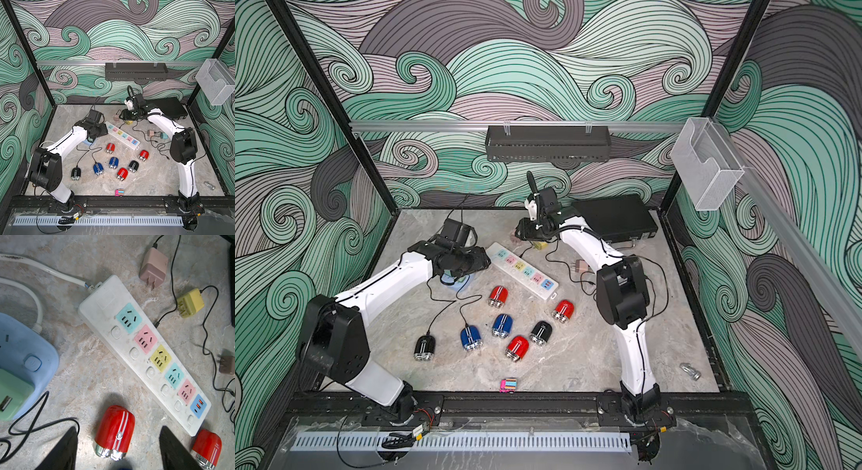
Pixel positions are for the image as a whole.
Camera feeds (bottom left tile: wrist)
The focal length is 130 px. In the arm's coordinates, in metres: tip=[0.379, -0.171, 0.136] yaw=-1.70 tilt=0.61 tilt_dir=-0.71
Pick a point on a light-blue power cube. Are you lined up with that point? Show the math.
Light-blue power cube: at (13, 349)
Where the gripper would land if lowered vertically: (90, 392)
Error right in the image ≈ -0.093 m
Error up in the image ≈ 0.059 m
Image right, in the arm's axes = (cos(yaw), sin(yaw)) = (cos(-1.70), sin(-1.70)) = (-0.129, -0.992)
Image up, in the arm's axes = (-sin(yaw), cos(yaw)) = (0.992, -0.129)
Move = error right × image right + error up × image up = -0.093 × (-0.129, -0.992) + 0.059 × (0.992, -0.129) = (0.071, 0.085) m
Target = tip + move = (0.379, -0.171) + (0.071, 0.085) = (0.450, -0.086) m
Length of the move = √(0.071² + 0.085²) = 0.111 m
Lined up (within 0.02 m)? 0.111 ≥ 0.02, so no
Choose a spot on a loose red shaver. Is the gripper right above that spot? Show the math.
Loose red shaver: at (115, 431)
Where the gripper would land if lowered vertically: (90, 392)
Error right in the image ≈ 0.032 m
Error up in the image ≈ -0.051 m
Image right, in the arm's axes = (cos(yaw), sin(yaw)) = (cos(-1.70), sin(-1.70)) = (-0.129, -0.992)
Image up, in the arm's axes = (-sin(yaw), cos(yaw)) = (0.992, -0.129)
Move = error right × image right + error up × image up = 0.032 × (-0.129, -0.992) + (-0.051) × (0.992, -0.129) = (-0.055, -0.025) m
Target = tip + move = (0.379, -0.171) + (-0.055, -0.025) = (0.324, -0.196) m
Length of the move = √((-0.055)² + (-0.025)²) = 0.060 m
Lined up (within 0.02 m)? 0.060 ≥ 0.02, so no
